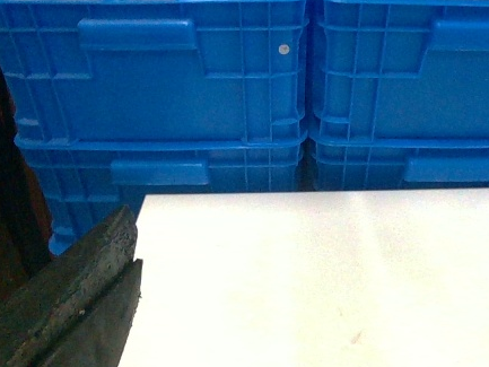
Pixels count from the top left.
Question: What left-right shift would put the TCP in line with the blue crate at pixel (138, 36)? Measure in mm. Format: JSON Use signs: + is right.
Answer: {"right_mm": -138}

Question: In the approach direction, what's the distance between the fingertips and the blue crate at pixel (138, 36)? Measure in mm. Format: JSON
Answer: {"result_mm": 308}

